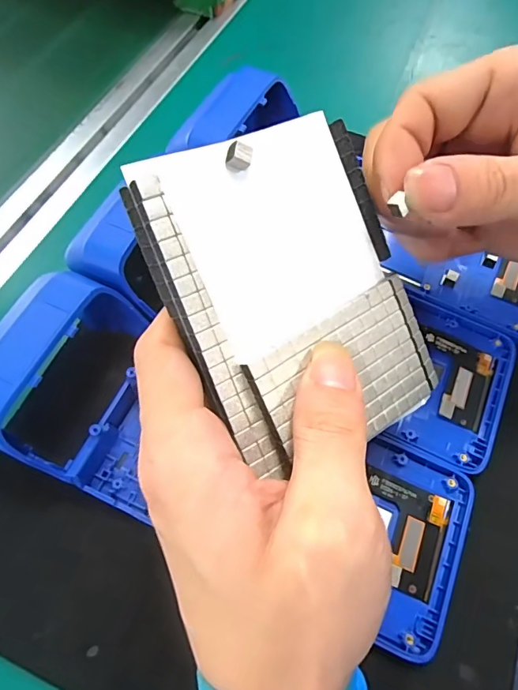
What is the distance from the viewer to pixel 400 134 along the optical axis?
159 millimetres

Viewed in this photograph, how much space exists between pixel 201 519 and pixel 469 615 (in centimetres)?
14.3

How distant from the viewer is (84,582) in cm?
19.8

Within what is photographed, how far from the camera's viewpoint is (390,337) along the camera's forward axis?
17.2 centimetres

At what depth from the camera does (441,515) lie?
0.671 feet

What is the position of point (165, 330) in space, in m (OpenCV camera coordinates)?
(-0.030, -0.005, 0.148)

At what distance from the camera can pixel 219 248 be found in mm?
147

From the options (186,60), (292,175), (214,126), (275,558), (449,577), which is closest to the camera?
(275,558)

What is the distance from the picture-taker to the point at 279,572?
11.7 centimetres

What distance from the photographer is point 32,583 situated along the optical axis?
19.6 centimetres

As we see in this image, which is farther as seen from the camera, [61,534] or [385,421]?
[61,534]

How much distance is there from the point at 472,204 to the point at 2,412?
189 mm

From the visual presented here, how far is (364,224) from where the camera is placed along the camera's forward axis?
175 mm

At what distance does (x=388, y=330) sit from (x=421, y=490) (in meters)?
0.09

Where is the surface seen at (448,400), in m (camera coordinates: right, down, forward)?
(0.094, 0.028, 0.225)

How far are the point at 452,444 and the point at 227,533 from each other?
0.14 meters

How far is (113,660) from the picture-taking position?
0.18m

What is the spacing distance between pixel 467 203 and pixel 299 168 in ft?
0.20

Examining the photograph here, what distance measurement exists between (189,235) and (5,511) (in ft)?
0.52

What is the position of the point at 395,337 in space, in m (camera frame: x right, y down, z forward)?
(0.052, -0.003, 0.173)

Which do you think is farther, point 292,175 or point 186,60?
point 186,60

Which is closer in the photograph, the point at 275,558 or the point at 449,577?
the point at 275,558

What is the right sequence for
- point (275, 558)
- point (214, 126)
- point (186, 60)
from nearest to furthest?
point (275, 558) < point (214, 126) < point (186, 60)
